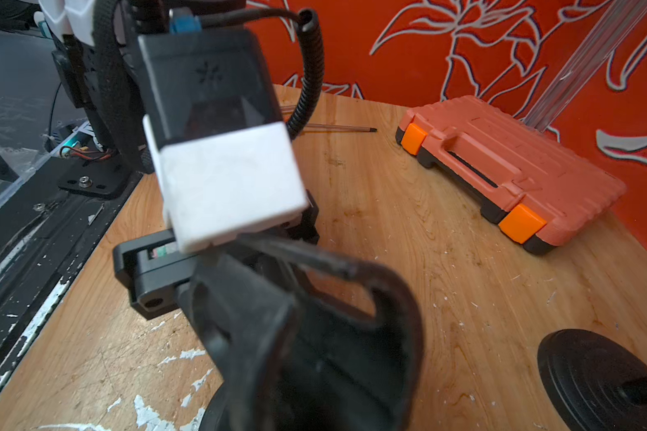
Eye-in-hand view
### am i left of the orange tool case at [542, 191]
(Y/N)
Y

### Project the fingertip-to-orange tool case vector onto the approach axis: how long is it (cm)? Reply in plain English.
The orange tool case lies ahead of the gripper tips, along the gripper axis, by 27.1 centimeters.

